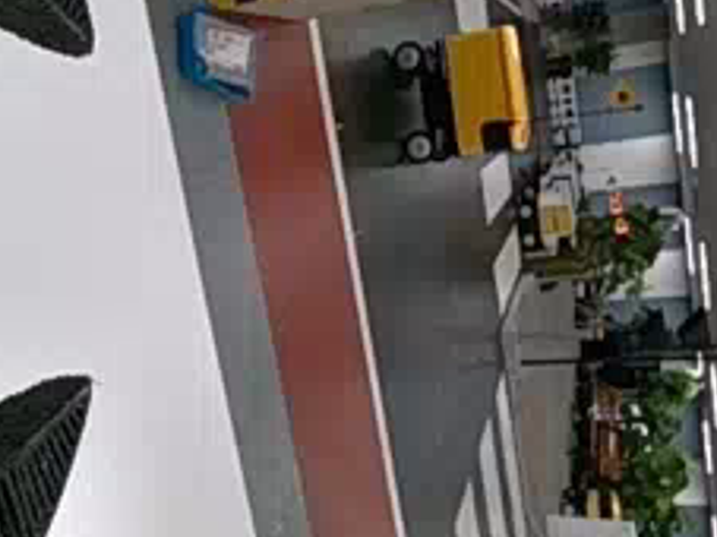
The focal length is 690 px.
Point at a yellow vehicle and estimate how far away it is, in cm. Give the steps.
Position in the image: (465, 67)
Endpoints: (454, 36), (469, 152)
Size in pixels = √((469 - 454)² + (152 - 36)²) = 117 px
True size ≈ 68.1 cm
Distance = focal length · true size / size in pixels = 690 · 68.1 / 117 = 401.6 cm
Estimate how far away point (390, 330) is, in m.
3.615
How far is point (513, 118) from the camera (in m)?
3.939
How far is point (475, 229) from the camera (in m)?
6.085
